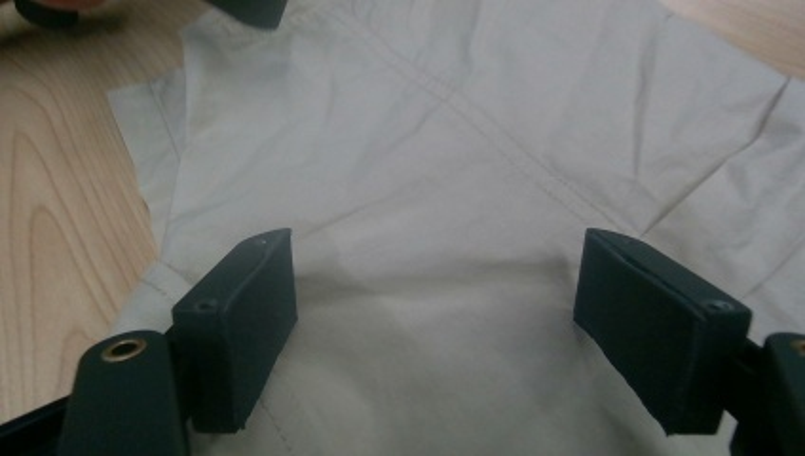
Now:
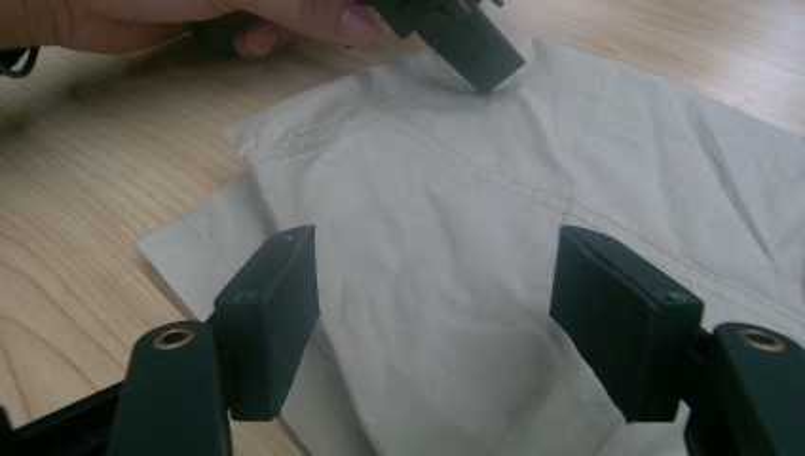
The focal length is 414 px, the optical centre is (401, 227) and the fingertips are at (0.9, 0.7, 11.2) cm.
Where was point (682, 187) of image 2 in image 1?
[587, 95]
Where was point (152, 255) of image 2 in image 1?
[119, 116]
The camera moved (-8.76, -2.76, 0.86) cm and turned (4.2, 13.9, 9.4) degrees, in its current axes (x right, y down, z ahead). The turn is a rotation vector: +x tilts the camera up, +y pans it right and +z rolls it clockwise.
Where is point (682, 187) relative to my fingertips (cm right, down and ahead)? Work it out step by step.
In image 1: (587, 95)
Lens distortion: small
Without the rotation = (587, 95) rotated by (-4.2, -13.9, -9.4) degrees = (455, 117)
Parallax in x = 455 - 682 = -227 px
Pixels from centre = 455 - 401 = 54 px
Depth = (focal length * move right - pixels from centre * move ahead) / parallax = (414 * (-8.76) - 54 * 0.86) / (-227) = (-3626.64 - 46.44) / (-227) = -3673.08 / (-227) = 16.2 cm
Right of the camera = (x - centre x) * depth / focal length = (682 - 401) * 16.2 / 414 = 11.0 cm
Down from the camera = (y - centre y) * depth / focal length = (187 - 227) * 16.2 / 414 = -1.6 cm
Offset = (right, down, depth) - fingertips = (11.0, -1.6, 16.2) - (0.9, 0.7, 11.2) = (10.1, -2.3, 5.0) cm
Between the fingers? no
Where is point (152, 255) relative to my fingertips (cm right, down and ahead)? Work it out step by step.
In image 1: (119, 116)
Lens distortion: small
Without the rotation = (119, 116) rotated by (-4.2, -13.9, -9.4) degrees = (-72, 193)
Parallax in x = -72 - 152 = -224 px
Pixels from centre = -72 - 401 = -473 px
Depth = (focal length * move right - pixels from centre * move ahead) / parallax = (414 * (-8.76) - (-473) * 0.86) / (-224) = (-3626.64 - (-406.78)) / (-224) = -3219.86 / (-224) = 14.4 cm
Right of the camera = (x - centre x) * depth / focal length = (152 - 401) * 14.4 / 414 = -8.7 cm
Down from the camera = (y - centre y) * depth / focal length = (255 - 227) * 14.4 / 414 = 1.0 cm
Offset = (right, down, depth) - fingertips = (-8.7, 1.0, 14.4) - (0.9, 0.7, 11.2) = (-9.6, 0.3, 3.2) cm
Between the fingers? no
